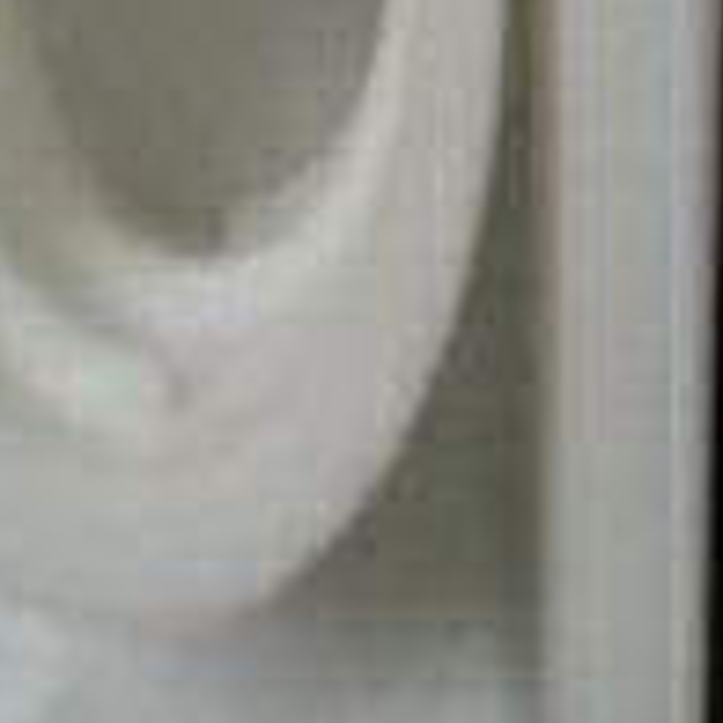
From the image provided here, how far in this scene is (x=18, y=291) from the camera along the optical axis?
0.083m

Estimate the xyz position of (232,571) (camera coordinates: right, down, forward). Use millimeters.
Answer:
(-9, 8, 81)

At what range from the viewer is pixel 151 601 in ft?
0.268

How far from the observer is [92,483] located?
8.1 cm

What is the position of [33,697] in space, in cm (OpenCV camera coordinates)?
(-2.5, 1.5, 9.4)

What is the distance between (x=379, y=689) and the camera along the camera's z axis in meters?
0.092

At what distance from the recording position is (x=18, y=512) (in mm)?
81

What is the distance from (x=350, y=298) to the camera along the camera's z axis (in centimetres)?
7.7

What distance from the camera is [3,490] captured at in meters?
0.081

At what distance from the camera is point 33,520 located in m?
0.081

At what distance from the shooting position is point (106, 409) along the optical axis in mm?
82
